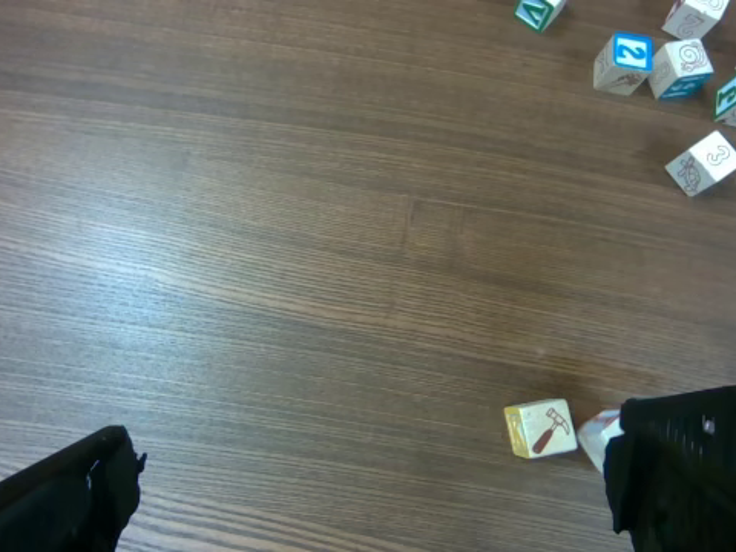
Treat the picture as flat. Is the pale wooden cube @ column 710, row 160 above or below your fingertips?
above
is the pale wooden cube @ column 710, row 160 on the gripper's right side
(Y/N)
Y
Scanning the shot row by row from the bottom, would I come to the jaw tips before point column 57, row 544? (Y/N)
N
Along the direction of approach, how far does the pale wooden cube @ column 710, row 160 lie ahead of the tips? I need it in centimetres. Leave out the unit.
27.9
